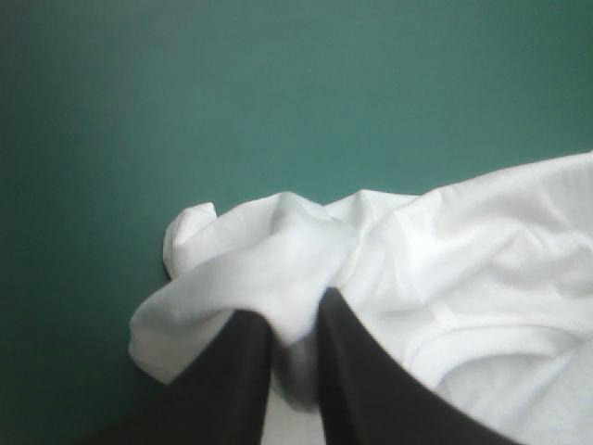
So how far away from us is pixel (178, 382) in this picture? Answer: 7.6 cm.
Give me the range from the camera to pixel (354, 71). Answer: 34.6 cm.
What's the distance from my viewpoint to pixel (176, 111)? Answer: 29.9 cm.
